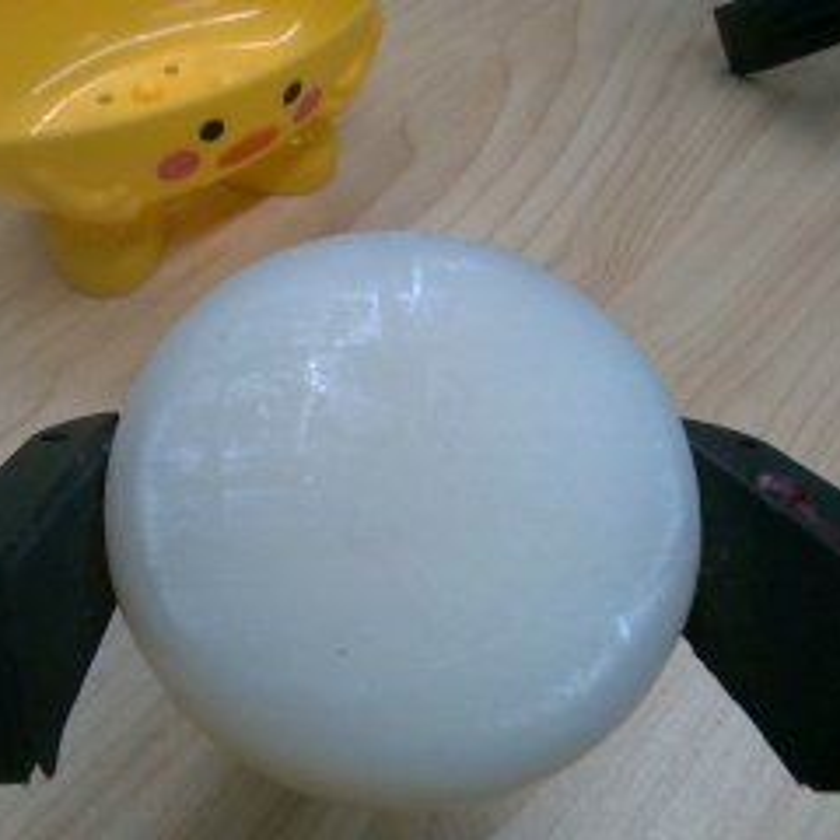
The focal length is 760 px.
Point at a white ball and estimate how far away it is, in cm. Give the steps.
Position in the image: (400, 491)
Edge pixels: (110, 521), (698, 521)
Span in pixels = 698 − 110 = 588 px
Physical span ≈ 6.2 cm
Distance from the camera = focal length × physical span ÷ span in pixels = 760 × 6.2 ÷ 588 = 8.0 cm
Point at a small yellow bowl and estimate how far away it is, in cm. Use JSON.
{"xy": [57, 131], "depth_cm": 14.3}
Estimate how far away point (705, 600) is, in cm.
8.4
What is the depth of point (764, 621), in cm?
7.5
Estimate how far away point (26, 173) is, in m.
0.15
